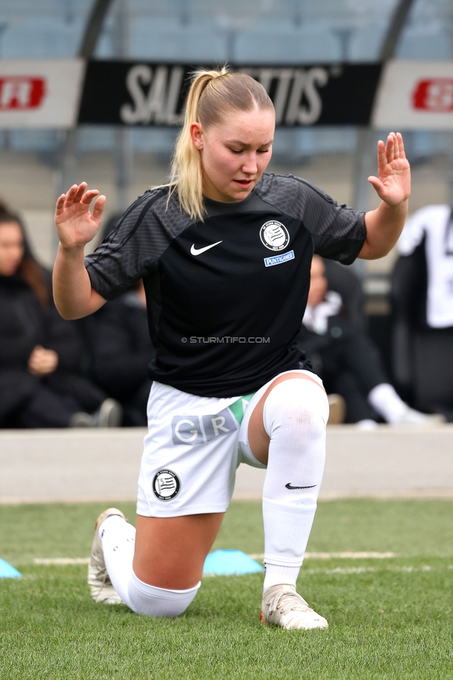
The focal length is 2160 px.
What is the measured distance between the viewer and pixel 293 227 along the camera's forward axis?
19.0 feet

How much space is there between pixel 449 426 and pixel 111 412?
82.1 inches

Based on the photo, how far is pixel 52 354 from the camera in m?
13.3

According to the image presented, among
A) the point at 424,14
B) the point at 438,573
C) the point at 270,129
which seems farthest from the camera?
the point at 424,14

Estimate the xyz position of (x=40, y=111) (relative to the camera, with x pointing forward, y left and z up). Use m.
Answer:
(16.17, 1.39, 1.71)

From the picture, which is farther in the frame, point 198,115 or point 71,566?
point 71,566

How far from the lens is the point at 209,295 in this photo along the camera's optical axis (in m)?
5.65

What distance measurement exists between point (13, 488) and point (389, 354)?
15.4ft

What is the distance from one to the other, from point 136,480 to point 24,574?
4.59 meters

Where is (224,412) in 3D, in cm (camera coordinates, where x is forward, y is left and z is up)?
(562, 1, -19)

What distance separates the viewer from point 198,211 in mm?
5715

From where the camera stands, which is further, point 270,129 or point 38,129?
point 38,129

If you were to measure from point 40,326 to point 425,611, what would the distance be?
786 cm

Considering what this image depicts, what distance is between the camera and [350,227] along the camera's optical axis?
595cm

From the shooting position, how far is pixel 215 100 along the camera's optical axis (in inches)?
218

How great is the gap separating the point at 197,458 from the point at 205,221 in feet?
2.07

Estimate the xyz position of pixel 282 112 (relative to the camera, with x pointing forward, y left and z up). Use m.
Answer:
(16.17, -0.42, 1.71)

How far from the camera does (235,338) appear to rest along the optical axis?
5.71 m

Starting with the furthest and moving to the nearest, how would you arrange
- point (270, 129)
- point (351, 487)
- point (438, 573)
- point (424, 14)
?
point (424, 14)
point (351, 487)
point (438, 573)
point (270, 129)

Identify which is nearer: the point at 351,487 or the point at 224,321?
the point at 224,321

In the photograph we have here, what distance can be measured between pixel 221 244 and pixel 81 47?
408 inches

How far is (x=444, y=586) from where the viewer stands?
21.9 ft

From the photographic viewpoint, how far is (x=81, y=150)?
54.4 ft
